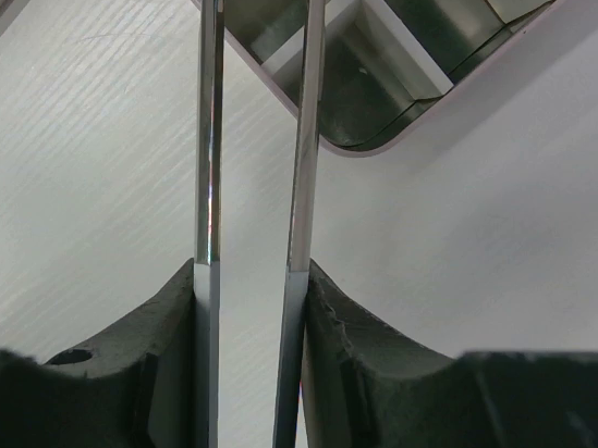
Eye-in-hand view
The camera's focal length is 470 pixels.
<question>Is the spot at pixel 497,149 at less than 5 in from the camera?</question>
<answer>Nope.</answer>
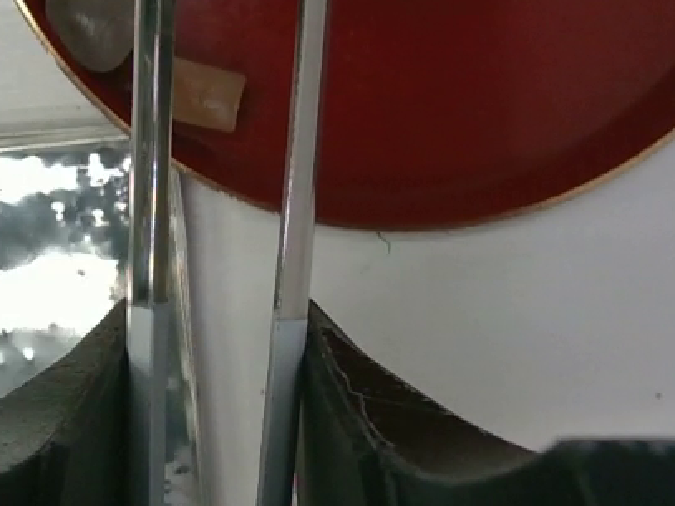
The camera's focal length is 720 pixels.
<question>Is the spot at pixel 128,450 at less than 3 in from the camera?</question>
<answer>Nope.</answer>
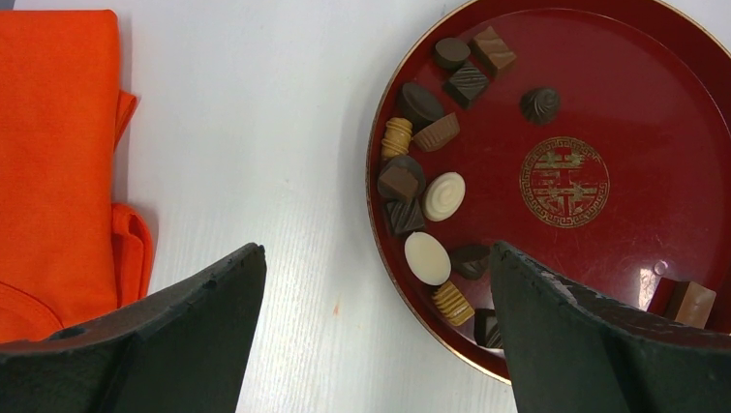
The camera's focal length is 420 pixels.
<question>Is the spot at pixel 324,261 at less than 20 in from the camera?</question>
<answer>Yep.</answer>
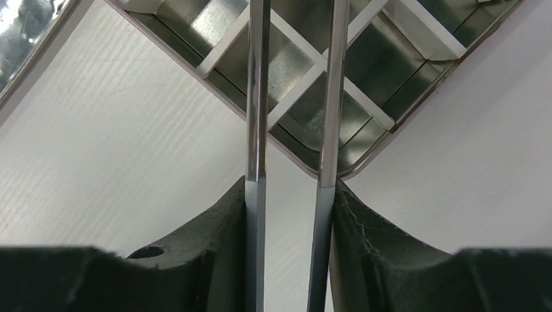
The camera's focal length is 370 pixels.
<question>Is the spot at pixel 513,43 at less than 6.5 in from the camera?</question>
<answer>Nope.</answer>
